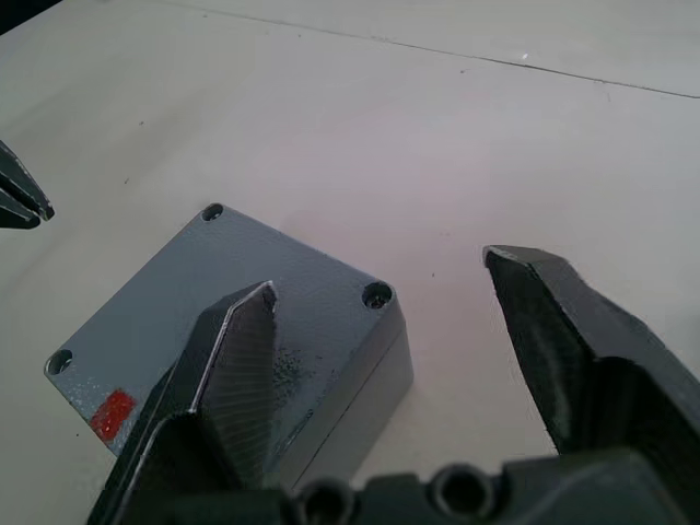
> Based on this photo, what's the distance between pixel (139, 298) and pixel (347, 386)? Report lengths in millimeters.
69 millimeters
> What's the depth to pixel (347, 386)? Report lengths in millimeters.
102 millimeters
> Distance of pixel (139, 298) from the lens? Report lengths in millimeters.
126 millimeters
> What's the distance from my viewpoint to pixel (246, 231)? Report lengths in millimeters.
129 millimeters
> depth from camera for pixel (205, 427)
Report lengths in millimeters.
62 millimeters
